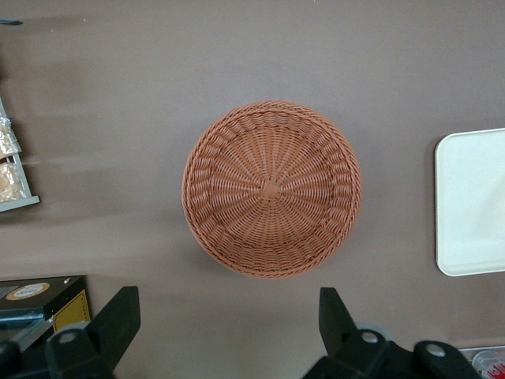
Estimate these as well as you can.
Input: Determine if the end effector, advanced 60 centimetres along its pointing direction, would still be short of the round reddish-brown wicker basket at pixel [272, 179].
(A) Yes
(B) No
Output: B
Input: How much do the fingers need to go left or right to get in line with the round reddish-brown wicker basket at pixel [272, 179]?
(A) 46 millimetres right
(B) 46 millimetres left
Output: A
